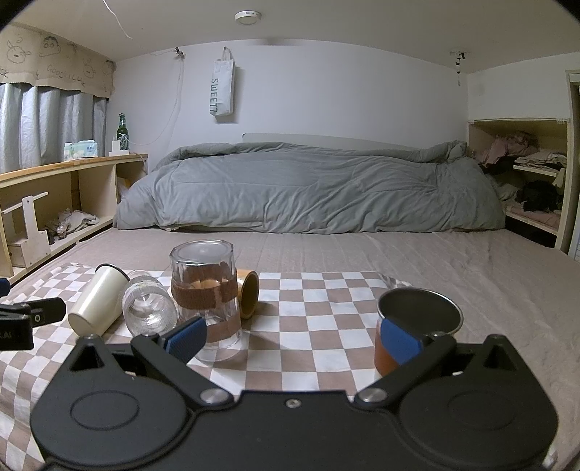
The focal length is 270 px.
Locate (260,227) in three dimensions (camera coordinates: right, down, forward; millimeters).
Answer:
(-143, -100, 1067)

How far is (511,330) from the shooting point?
1.398ft

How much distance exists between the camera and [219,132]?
1325 mm

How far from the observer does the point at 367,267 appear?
768mm

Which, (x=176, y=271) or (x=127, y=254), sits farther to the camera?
(x=127, y=254)

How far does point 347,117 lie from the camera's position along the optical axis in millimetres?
1335

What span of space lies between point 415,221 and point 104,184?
1448 mm

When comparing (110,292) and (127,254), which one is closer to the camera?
(110,292)

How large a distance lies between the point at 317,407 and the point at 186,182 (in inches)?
45.53

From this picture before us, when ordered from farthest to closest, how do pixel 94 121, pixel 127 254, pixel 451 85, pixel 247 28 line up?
pixel 451 85, pixel 94 121, pixel 247 28, pixel 127 254

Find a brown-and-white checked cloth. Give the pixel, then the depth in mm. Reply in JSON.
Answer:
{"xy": [308, 308], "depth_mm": 412}

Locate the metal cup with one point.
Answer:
[417,330]

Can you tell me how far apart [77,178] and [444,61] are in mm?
2142

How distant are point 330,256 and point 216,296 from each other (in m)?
0.604

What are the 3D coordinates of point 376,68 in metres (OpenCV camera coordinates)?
(0.454, -1.045, 1.230)

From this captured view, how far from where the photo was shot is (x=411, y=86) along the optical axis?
49.98 inches

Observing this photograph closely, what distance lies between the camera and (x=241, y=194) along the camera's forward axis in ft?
3.484

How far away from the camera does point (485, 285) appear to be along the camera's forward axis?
2.031 ft

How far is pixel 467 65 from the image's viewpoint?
108.4 cm
